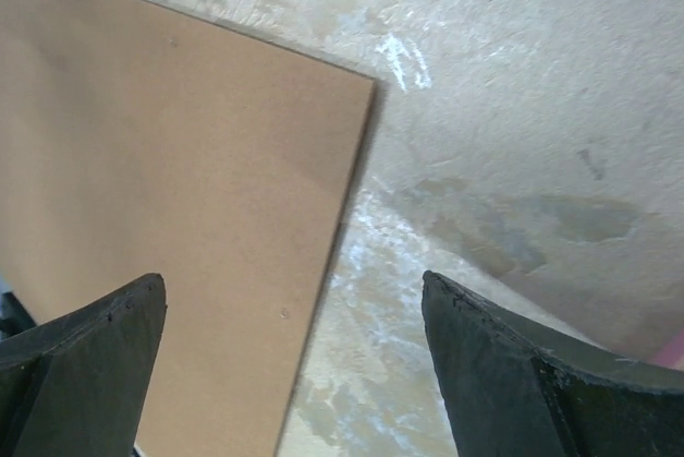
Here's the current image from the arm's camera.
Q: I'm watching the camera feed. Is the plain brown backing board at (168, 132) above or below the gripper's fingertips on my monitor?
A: above
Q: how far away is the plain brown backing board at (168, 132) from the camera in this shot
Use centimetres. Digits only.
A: 25.3
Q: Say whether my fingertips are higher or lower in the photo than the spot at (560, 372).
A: higher
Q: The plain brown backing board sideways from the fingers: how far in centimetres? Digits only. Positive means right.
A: -6.7
